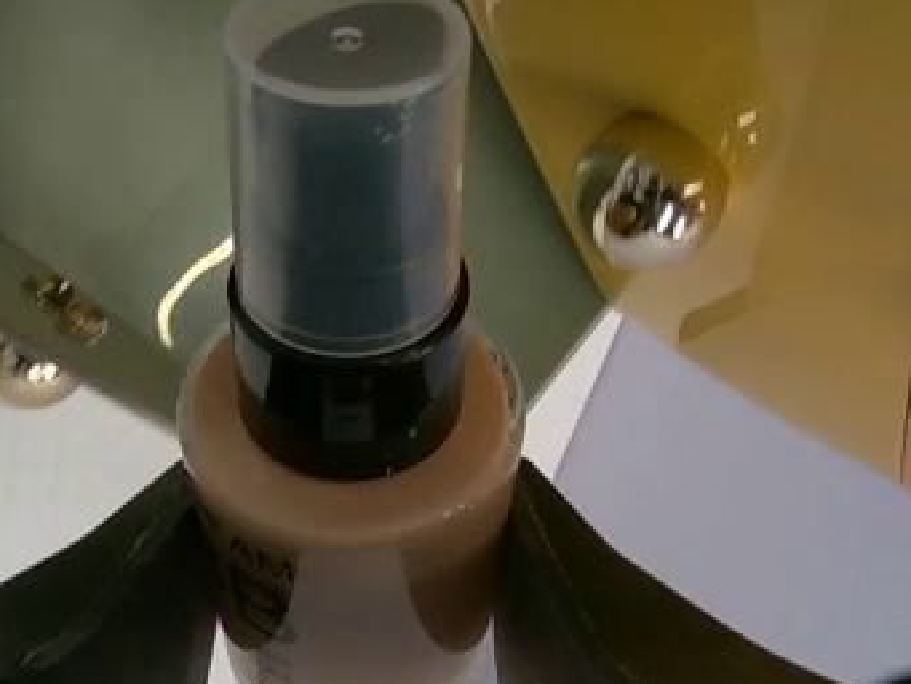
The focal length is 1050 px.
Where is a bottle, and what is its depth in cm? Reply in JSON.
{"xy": [351, 420], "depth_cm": 10.1}
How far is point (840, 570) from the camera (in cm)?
46.6
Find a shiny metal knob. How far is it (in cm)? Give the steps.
Location: (647, 185)
Edge pixels: (594, 142), (698, 246)
Size in pixels = √((698 - 594)² + (246 - 142)²) = 147 px
Physical size ≈ 2.2 cm
Distance from the camera = focal length × physical size / size in pixels = 1050 × 2.2 / 147 = 15.7 cm
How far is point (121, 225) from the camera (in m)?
0.253
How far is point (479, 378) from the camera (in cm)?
11.4
